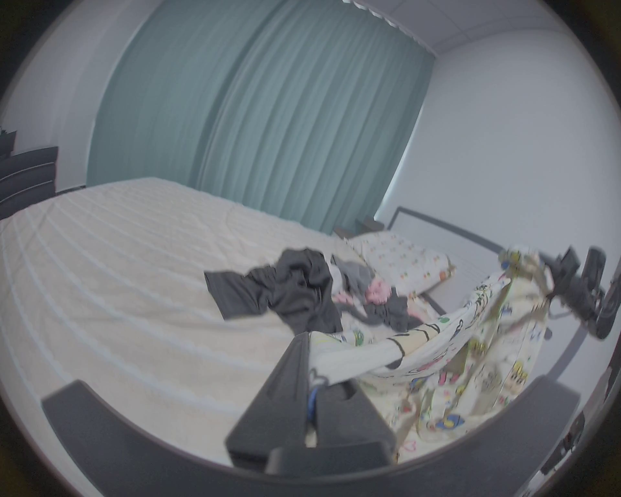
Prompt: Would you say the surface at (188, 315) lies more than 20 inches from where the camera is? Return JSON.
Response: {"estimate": false}

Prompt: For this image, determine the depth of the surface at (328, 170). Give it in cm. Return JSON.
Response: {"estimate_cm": 139.3}

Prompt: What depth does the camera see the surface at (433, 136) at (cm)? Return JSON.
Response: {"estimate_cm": 107.0}

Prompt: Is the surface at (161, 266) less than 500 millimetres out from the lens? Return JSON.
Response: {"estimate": true}

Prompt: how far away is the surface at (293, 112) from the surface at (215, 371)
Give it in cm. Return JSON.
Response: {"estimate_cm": 160.6}

